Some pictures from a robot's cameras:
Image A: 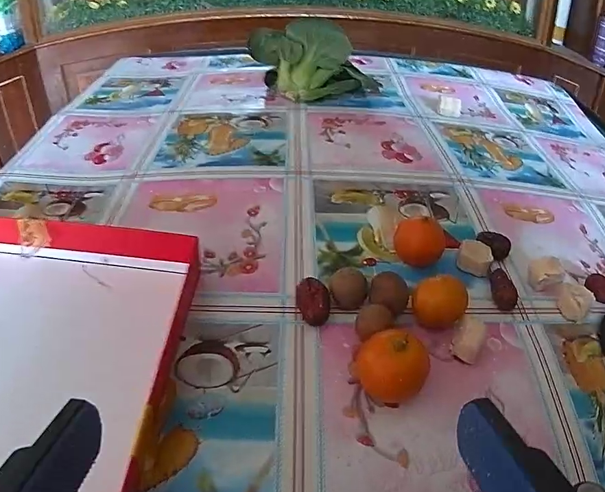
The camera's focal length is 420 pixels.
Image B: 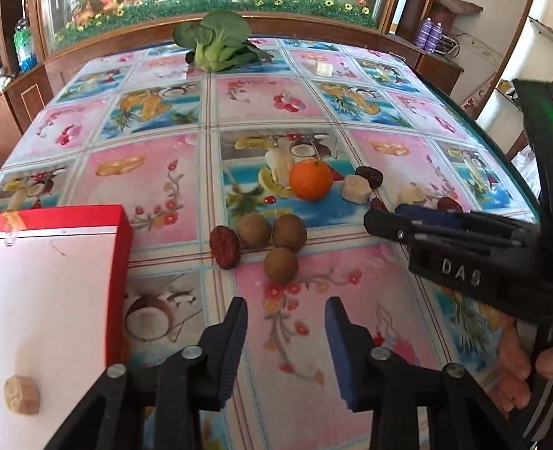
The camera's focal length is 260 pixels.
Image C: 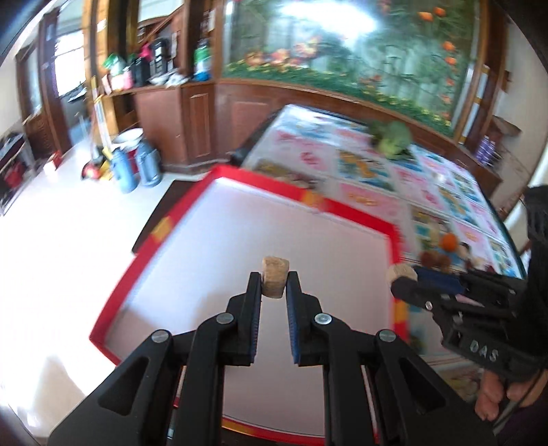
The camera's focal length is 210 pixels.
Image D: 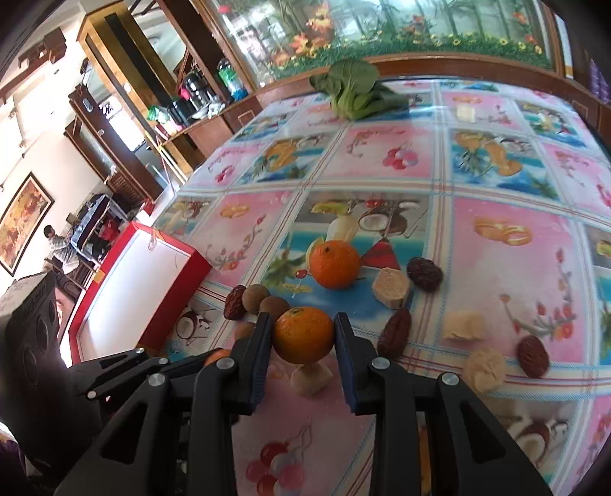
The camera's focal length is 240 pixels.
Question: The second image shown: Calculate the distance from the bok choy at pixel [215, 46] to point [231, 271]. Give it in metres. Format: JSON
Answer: {"value_m": 0.338}

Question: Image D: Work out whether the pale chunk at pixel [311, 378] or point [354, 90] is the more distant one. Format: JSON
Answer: {"value": "point [354, 90]"}

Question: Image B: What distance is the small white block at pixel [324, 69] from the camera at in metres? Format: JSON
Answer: {"value_m": 0.364}

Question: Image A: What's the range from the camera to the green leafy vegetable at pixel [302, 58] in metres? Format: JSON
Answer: {"value_m": 0.452}

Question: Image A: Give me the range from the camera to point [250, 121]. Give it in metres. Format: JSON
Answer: {"value_m": 0.436}

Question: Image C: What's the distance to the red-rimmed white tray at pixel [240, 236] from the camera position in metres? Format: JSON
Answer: {"value_m": 0.230}

